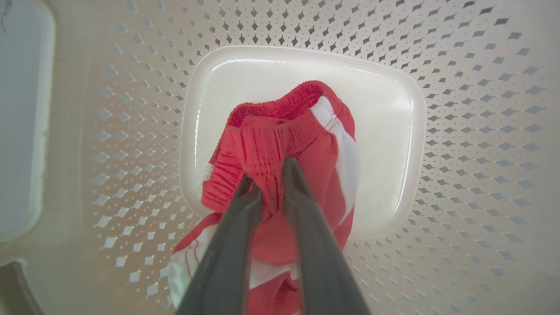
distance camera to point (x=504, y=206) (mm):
158
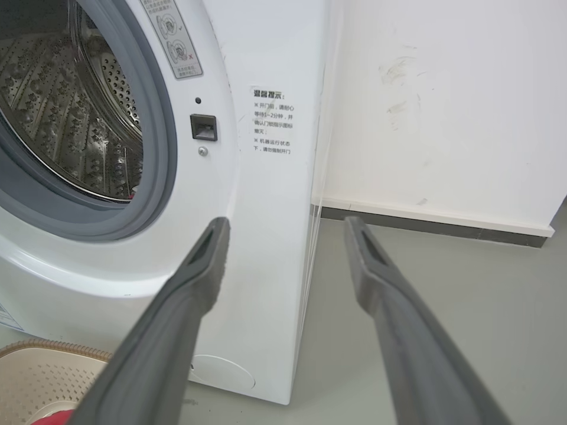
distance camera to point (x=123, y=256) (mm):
379
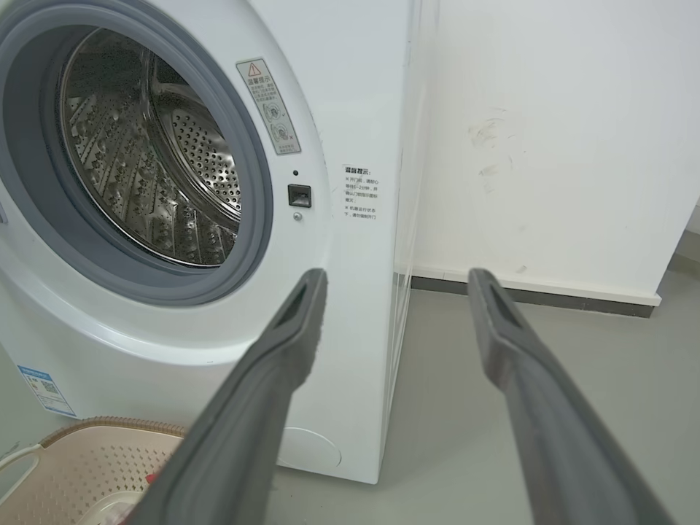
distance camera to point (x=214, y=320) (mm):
484
